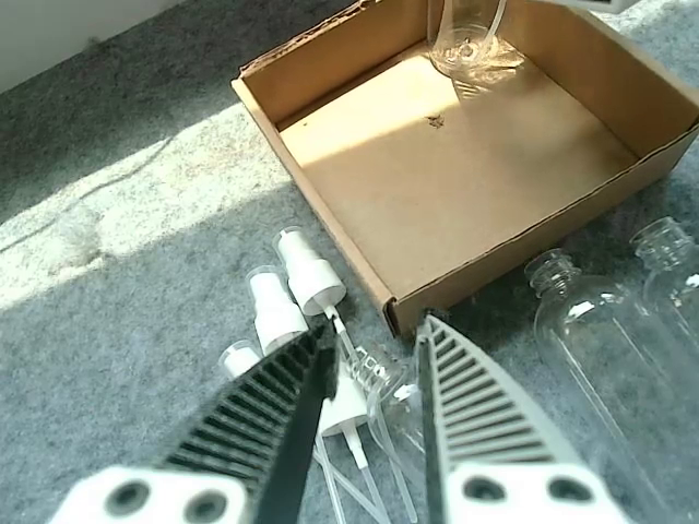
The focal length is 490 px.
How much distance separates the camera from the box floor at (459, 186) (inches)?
about 9.7in
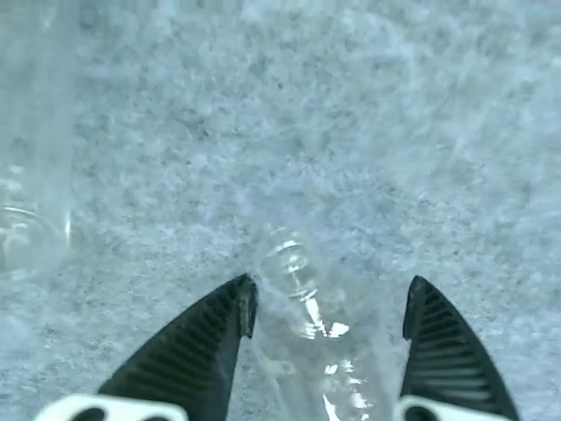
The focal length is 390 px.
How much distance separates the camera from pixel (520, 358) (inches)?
about 5.9in
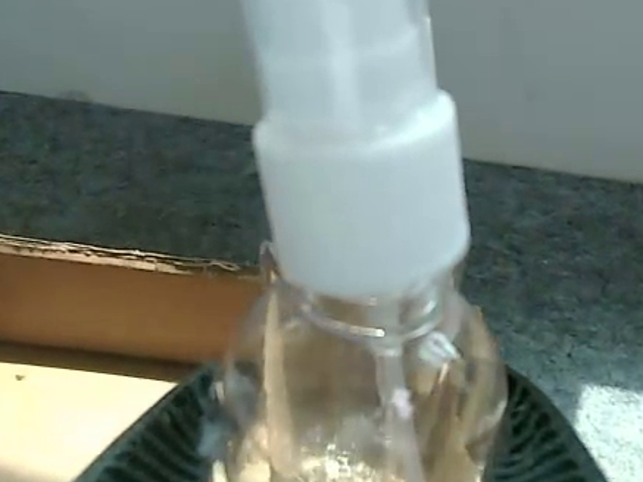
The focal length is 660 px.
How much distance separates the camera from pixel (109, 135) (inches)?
about 11.7in
